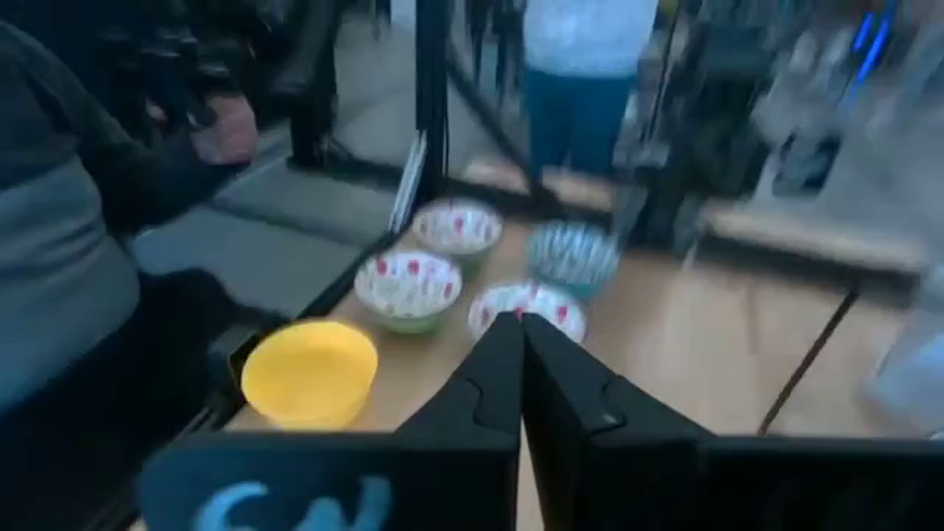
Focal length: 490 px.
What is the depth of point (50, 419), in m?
0.44
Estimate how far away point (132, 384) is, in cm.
47.4
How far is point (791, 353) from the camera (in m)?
0.53
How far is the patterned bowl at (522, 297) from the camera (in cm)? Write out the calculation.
Physical size ≈ 12.0 cm
Edges: (471, 308), (583, 313)
Size in pixels = √((583 − 471)² + (313 − 308)²) = 112 px
Depth = focal length × physical size / size in pixels = 490 × 12.0 / 112 = 52.5 cm
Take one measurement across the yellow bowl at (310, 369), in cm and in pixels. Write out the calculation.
Physical size ≈ 11.1 cm
Edges: (242, 376), (373, 376)
Size in pixels = 373 − 242 = 131 px
